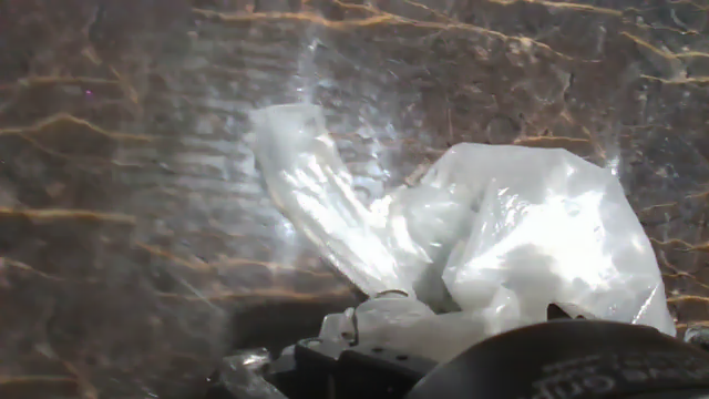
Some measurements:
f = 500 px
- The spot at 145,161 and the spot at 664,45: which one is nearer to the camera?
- the spot at 145,161
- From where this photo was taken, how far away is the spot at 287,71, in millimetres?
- 257 mm
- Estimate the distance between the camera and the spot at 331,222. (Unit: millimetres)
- 238 mm
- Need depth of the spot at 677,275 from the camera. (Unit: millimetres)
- 278 mm
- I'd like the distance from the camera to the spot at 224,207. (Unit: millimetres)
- 244 mm
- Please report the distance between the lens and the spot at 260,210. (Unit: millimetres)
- 246 mm
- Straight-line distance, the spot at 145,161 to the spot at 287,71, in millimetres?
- 82 mm
